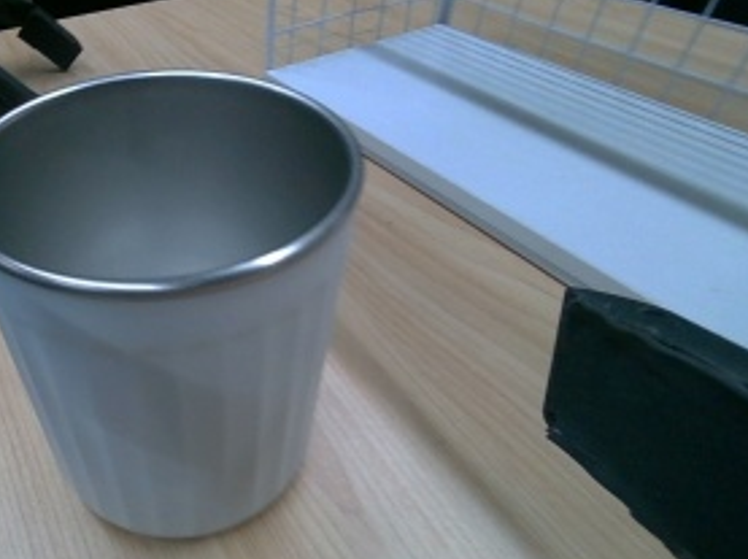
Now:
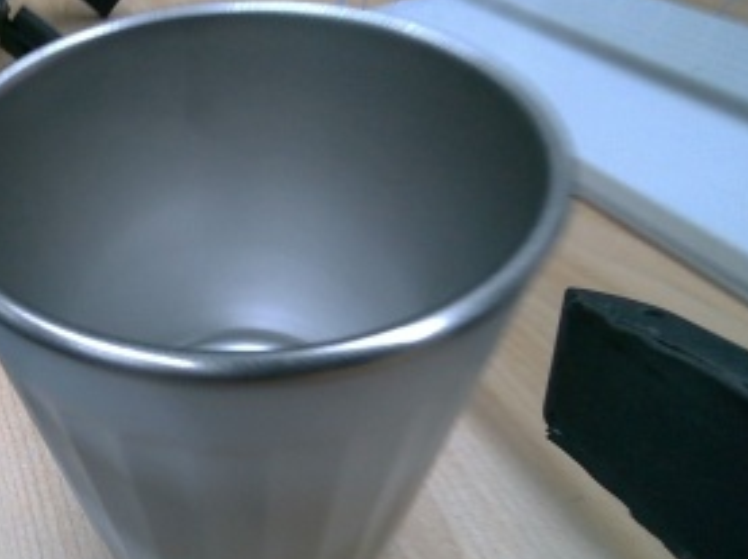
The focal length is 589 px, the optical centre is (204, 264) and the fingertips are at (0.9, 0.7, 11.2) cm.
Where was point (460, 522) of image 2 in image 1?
[352, 463]
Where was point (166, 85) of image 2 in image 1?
[114, 127]
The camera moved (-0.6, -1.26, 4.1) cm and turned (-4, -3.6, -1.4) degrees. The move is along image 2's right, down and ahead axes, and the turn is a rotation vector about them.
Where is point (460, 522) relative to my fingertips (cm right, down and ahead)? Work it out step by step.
In image 1: (352, 463)
Lens distortion: small
Corrected for the turn = (352, 463) rotated by (4, 3.6, 1.4) degrees = (384, 425)
Parallax in y = 425 − 522 = -97 px
Pixels from centre = 425 − 264 = 161 px
Depth = (focal length × move down − pixels from centre × move ahead) ÷ parallax = (589 × (-1.26) − 161 × 4.1) ÷ (-97) = (-742.14 − 660.1) ÷ (-97) = -1402.24 ÷ (-97) = 14.5 cm
Right of the camera = (x − centre x) × depth ÷ focal length = (460 − 204) × 14.5 ÷ 589 = 6.3 cm
Down from the camera = (y − centre y) × depth ÷ focal length = (522 − 264) × 14.5 ÷ 589 = 6.4 cm
From the fingertips = (right, down, depth) − fingertips = (6.3, 6.4, 14.5) − (0.9, 0.7, 11.2) = (5.4, 5.7, 3.3) cm
Would the fingertips close on that exact spot? no
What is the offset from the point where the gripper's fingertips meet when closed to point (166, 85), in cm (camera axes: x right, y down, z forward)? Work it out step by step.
In image 1: (114, 127)
Lens distortion: small, but the parallax is too slight for a reliable depth
Estimated depth ≈ 12.1 cm
Right of the camera = (x − centre x) × depth ÷ focal length = (166 − 204) × 12.1 ÷ 589 = -0.8 cm
Down from the camera = (y − centre y) × depth ÷ focal length = (85 − 264) × 12.1 ÷ 589 = -3.7 cm
From the fingertips = (right, down, depth) − fingertips = (-0.8, -3.7, 12.1) − (0.9, 0.7, 11.2) = (-1.7, -4.4, 0.9) cm
Would the fingertips close on that exact spot? no
